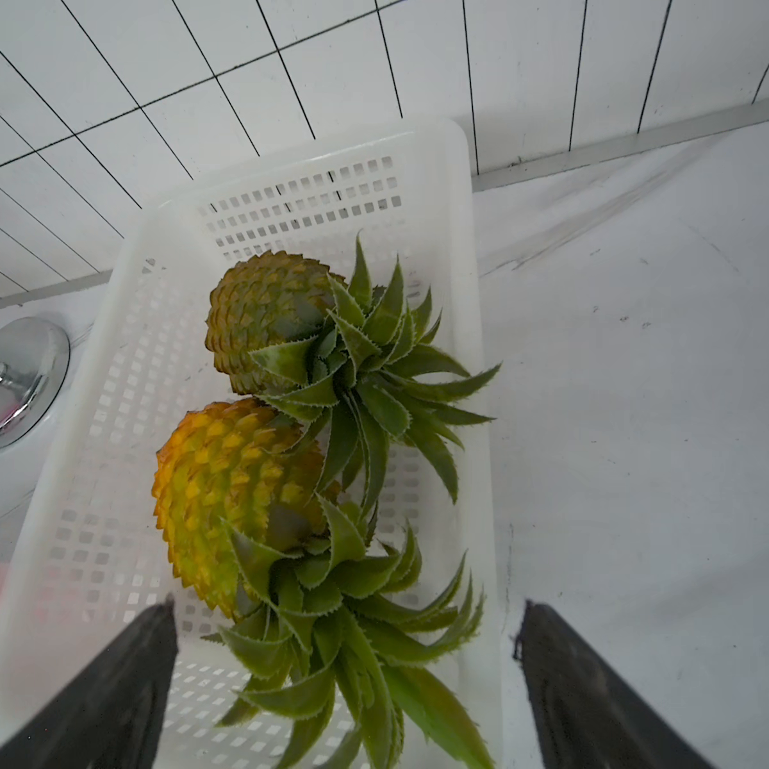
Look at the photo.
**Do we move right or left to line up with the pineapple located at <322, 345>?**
left

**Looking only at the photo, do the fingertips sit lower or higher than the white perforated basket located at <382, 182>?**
lower

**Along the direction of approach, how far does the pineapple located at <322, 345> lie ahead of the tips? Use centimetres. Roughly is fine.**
14

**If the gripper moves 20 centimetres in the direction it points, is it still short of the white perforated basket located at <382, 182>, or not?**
yep

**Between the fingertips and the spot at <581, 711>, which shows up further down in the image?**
the spot at <581, 711>

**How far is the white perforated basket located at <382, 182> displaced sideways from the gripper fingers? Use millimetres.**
right by 25

